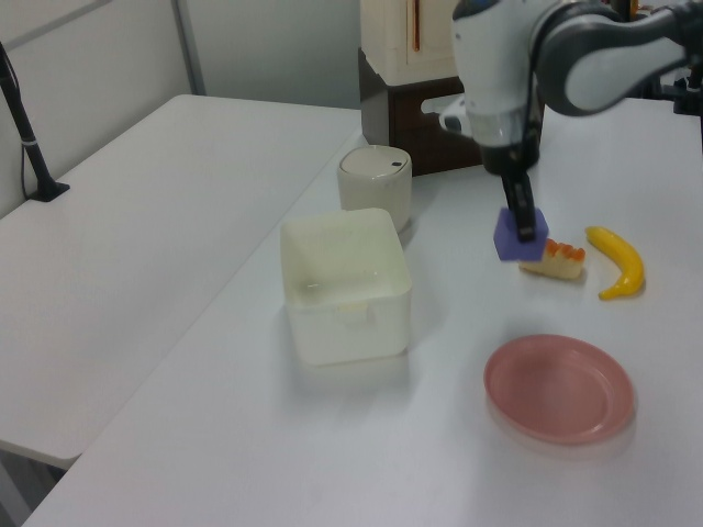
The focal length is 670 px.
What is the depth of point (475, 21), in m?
0.75
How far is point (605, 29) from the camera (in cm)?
69.1
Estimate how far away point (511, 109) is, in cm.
81.3
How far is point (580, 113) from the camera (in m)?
0.73
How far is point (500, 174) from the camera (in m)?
0.89
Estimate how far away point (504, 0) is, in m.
0.74
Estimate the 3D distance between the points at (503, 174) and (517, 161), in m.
0.03
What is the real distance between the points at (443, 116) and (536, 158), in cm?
13.5
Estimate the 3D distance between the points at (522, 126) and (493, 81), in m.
0.08
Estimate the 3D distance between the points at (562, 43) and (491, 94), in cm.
12.3
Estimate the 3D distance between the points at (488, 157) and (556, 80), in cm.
18.6
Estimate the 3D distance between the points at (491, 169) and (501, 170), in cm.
1.5
